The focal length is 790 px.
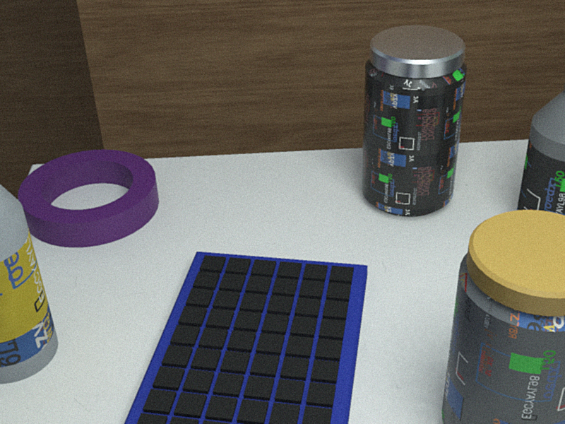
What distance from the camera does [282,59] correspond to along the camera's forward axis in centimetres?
106.0

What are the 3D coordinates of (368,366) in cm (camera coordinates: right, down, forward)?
(5.6, 10.0, 51.3)

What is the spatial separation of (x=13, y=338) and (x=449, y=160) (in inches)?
13.74

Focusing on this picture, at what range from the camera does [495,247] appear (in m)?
0.394

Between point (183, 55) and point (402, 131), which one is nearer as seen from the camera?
point (402, 131)

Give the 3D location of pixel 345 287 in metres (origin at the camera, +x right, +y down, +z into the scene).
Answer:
(0.044, 0.053, 0.551)

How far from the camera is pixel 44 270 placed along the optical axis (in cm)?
60.6

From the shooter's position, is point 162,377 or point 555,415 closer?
point 555,415

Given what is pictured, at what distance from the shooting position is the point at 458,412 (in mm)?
437

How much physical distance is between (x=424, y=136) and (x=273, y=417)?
0.253 metres

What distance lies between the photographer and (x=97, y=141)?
1.858 m

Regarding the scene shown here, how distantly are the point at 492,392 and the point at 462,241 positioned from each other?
22.5 cm

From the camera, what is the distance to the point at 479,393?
41.5cm

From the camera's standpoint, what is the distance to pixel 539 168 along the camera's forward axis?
0.576 metres

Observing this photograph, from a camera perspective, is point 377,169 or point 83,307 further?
point 377,169

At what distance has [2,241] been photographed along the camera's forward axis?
0.458m

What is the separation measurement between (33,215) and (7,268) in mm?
164

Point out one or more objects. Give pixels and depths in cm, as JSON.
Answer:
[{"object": "jar", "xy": [412, 119], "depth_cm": 59.0}]
